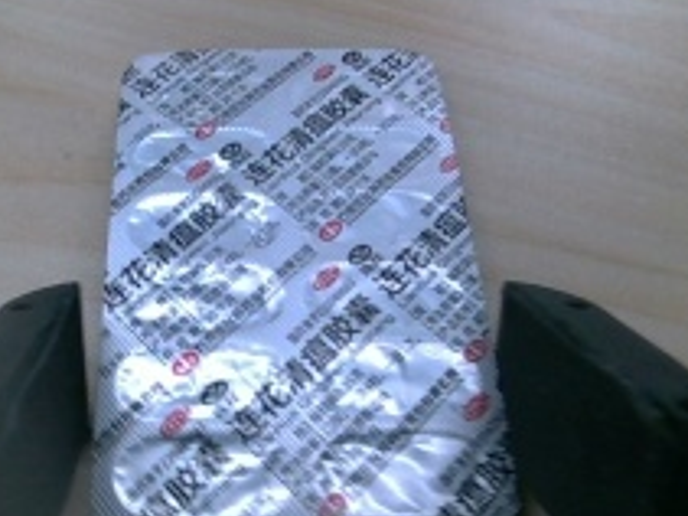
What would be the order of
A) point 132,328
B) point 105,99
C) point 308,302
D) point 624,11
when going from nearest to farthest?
1. point 132,328
2. point 308,302
3. point 105,99
4. point 624,11

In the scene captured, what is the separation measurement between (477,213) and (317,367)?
0.045m

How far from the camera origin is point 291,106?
0.125 m

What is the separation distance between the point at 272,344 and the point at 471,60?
0.252ft

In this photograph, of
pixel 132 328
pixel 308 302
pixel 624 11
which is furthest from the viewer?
pixel 624 11

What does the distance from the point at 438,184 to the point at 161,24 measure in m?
0.072

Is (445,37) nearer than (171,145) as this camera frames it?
No

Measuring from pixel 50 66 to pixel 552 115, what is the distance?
0.097 metres

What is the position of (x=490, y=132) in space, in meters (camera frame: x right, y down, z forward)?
(0.027, -0.023, 0.140)

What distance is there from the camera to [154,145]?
9.9 centimetres

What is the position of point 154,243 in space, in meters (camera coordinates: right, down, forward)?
(-0.025, -0.002, 0.091)

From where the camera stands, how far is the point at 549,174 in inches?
5.39

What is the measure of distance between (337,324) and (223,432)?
2.3 centimetres

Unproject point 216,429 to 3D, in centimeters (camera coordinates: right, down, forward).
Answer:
(-1.8, 2.4, 9.7)

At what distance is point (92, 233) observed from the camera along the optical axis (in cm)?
11.8

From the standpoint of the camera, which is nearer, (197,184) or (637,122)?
(197,184)

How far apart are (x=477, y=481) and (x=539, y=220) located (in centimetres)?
5.5

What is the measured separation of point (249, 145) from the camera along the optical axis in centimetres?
10.9

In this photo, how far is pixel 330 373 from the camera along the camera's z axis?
0.103 metres

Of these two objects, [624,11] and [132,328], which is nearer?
[132,328]

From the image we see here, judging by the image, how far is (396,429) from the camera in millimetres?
99

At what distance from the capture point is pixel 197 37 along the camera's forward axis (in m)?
0.142

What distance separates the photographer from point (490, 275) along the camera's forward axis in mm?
124
